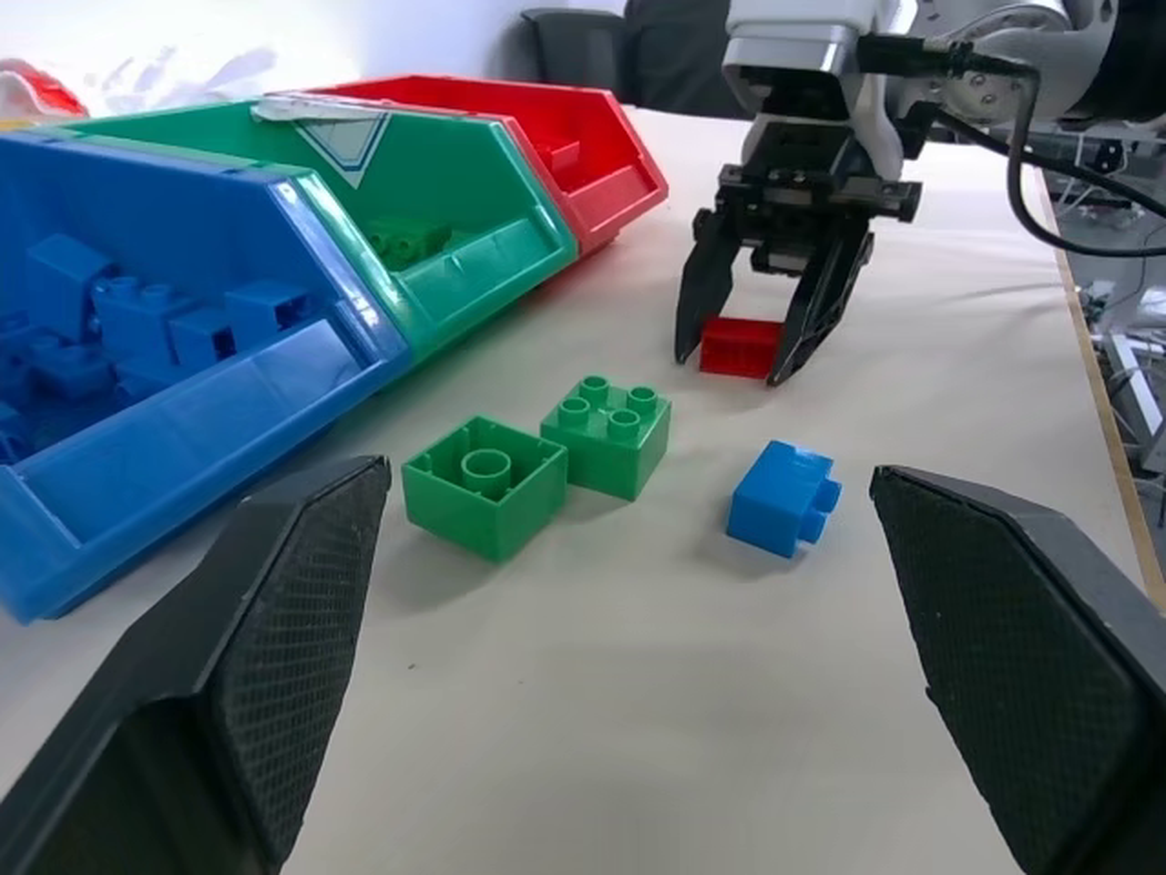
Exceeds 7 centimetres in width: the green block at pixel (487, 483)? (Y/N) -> N
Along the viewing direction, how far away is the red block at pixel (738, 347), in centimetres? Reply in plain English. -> The red block at pixel (738, 347) has a depth from the camera of 27.4 centimetres.
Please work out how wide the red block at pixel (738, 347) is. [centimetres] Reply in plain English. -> The span of the red block at pixel (738, 347) from edge to edge is 2.8 centimetres.
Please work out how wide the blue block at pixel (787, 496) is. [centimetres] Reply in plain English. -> Measured across, the blue block at pixel (787, 496) comes to 2.5 centimetres.
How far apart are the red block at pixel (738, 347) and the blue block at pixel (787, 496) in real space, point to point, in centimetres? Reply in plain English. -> The actual distance between the red block at pixel (738, 347) and the blue block at pixel (787, 496) is close to 9.6 centimetres.
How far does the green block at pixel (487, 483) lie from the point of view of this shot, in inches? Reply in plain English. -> The camera is separated from the green block at pixel (487, 483) by 7.4 inches.
